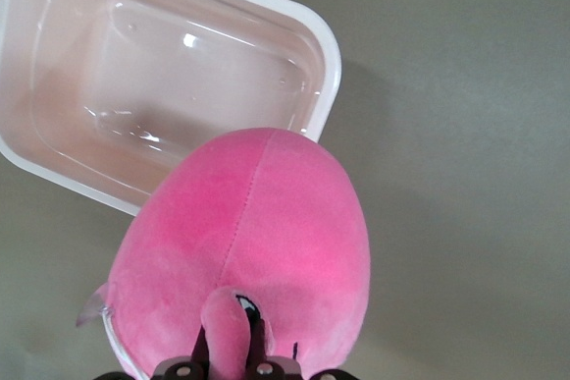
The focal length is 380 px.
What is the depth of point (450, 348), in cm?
52.1
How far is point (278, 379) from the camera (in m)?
0.11
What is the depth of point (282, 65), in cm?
46.1
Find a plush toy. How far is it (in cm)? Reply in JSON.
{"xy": [254, 219], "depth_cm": 18.6}
